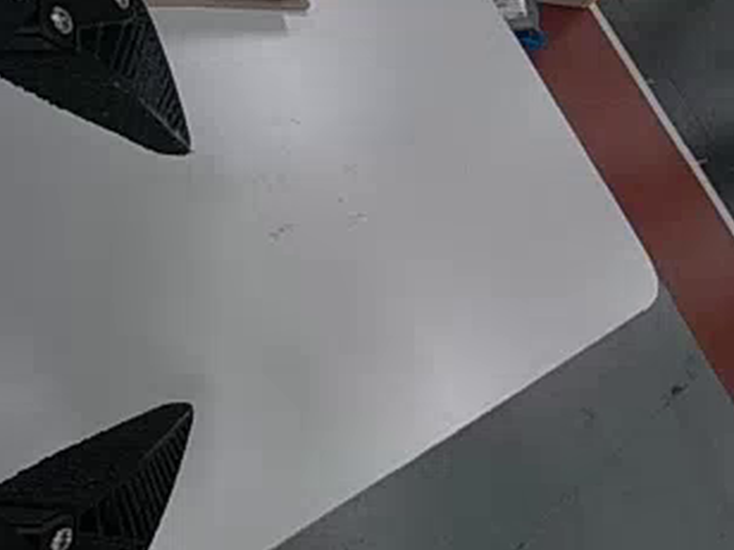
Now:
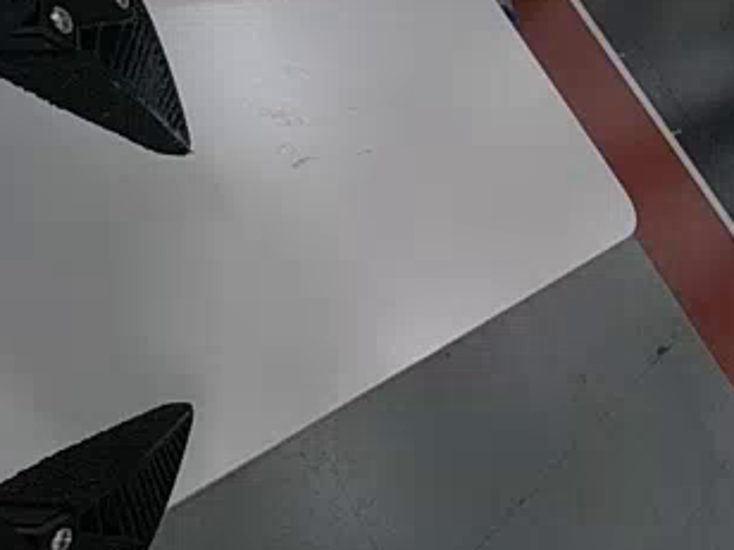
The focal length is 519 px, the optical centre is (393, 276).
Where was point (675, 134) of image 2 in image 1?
[701, 163]
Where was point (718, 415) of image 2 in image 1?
[732, 459]
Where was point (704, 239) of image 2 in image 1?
[725, 273]
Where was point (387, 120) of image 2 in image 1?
[391, 178]
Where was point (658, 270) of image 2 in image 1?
[676, 304]
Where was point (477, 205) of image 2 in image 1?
[486, 276]
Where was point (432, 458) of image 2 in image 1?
[431, 493]
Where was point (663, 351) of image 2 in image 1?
[678, 390]
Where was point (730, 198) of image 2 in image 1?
out of view
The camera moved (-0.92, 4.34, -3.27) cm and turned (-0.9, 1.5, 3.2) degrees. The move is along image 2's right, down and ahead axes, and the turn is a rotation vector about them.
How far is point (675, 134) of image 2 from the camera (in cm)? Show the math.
Same point in image 1: (701, 163)
Lens distortion: small
Without the rotation = (701, 163) rotated by (0.9, -1.5, -3.2) degrees = (677, 140)
Shift in y = 140 - 134 = 6 px, too small to triangulate
Depth by eye ≈ 273.2 cm
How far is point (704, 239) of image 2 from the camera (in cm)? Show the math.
Same point in image 1: (725, 273)
Lens distortion: small
Without the rotation = (725, 273) rotated by (0.9, -1.5, -3.2) degrees = (705, 247)
Shift in y = 247 - 239 = 8 px, too small to triangulate
Depth by eye ≈ 240.6 cm
